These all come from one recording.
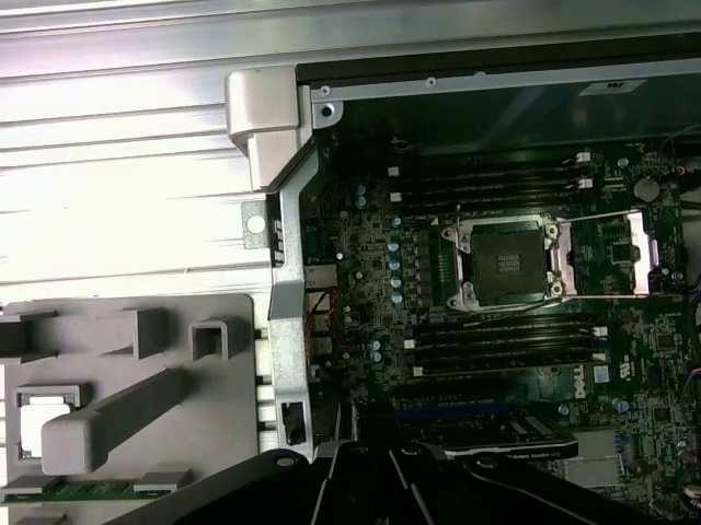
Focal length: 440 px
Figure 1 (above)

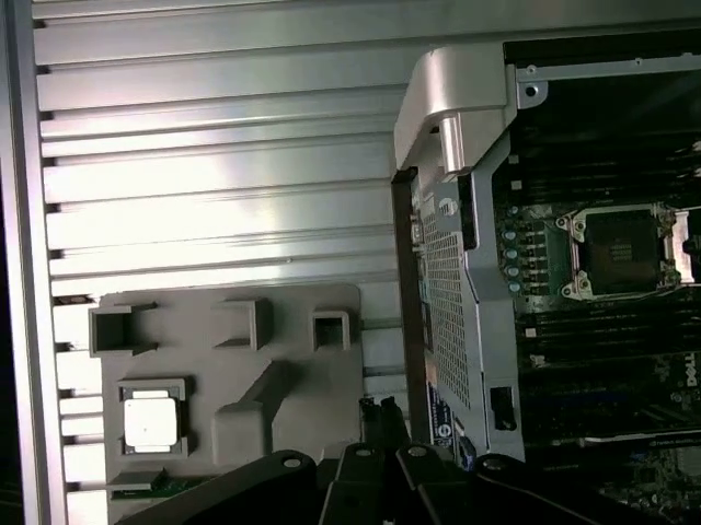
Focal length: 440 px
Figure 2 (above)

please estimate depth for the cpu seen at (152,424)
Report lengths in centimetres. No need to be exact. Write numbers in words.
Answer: Thirty-five centimetres.
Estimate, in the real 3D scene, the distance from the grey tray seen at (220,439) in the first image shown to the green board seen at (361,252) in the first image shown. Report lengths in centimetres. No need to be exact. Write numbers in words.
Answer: Twenty centimetres.
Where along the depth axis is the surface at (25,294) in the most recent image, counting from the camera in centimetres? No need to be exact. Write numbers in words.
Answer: Thirty-seven centimetres.
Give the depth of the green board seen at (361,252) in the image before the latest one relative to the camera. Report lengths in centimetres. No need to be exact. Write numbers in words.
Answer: Thirty-five centimetres.
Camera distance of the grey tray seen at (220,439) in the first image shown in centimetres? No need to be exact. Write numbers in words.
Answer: Thirty-seven centimetres.
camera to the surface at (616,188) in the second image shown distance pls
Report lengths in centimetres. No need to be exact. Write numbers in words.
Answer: Thirty-five centimetres.
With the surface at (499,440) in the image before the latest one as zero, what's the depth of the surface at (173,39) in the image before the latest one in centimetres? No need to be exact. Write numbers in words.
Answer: Nine centimetres.
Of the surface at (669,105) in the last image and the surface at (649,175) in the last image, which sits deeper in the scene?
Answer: The surface at (649,175) in the last image.
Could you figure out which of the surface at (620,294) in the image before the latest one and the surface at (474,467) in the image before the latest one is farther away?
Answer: The surface at (620,294) in the image before the latest one.
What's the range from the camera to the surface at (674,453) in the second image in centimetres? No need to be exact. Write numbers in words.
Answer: Thirty-five centimetres.
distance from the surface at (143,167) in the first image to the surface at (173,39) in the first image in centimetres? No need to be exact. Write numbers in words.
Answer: Twelve centimetres.
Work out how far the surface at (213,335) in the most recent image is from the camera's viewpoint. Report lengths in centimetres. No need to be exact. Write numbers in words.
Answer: Thirty-six centimetres.
